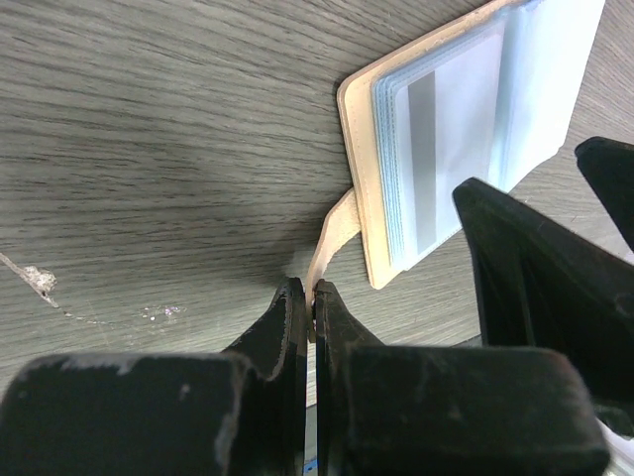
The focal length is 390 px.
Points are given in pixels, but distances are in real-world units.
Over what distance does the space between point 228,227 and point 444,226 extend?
0.12m

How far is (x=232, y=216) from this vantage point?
12.3 centimetres

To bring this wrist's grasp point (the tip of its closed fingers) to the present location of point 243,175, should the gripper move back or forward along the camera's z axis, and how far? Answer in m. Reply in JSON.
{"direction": "back", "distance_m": 0.032}

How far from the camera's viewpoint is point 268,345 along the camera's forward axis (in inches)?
3.27

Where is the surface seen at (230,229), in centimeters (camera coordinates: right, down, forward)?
(-2.8, -0.3, 12.4)

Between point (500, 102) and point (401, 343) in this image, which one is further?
point (401, 343)

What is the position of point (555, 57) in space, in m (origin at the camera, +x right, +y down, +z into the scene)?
(0.115, -0.089, 0.186)

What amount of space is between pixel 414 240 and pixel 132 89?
13.2 centimetres

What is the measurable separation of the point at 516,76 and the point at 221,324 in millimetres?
163

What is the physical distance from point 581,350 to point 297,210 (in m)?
0.10

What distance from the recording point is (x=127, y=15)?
0.08m

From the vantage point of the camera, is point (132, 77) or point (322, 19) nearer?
point (132, 77)

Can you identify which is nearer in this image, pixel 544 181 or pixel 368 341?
pixel 368 341

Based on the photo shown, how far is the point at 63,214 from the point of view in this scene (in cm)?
9.3

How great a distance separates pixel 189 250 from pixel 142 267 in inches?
0.56

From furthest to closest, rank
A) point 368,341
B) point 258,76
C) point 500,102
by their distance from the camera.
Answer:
1. point 500,102
2. point 258,76
3. point 368,341

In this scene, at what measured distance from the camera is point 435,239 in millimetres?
194

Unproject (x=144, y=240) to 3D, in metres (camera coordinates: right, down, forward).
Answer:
(-0.049, 0.000, 0.108)

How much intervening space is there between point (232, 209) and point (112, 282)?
1.56 inches

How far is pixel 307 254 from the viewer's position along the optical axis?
153mm

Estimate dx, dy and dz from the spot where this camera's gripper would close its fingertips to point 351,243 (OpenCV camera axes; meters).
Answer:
(0.017, -0.017, 0.017)

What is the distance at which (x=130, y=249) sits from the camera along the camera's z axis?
4.22 inches

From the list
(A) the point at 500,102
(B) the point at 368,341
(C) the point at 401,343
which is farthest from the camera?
(C) the point at 401,343

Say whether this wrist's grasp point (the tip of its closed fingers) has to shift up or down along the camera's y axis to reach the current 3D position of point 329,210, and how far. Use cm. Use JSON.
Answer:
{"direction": "up", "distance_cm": 2.9}

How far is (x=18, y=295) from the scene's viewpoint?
0.312ft

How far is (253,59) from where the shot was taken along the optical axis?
0.10 metres

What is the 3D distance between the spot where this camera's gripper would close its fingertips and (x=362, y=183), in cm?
4.4
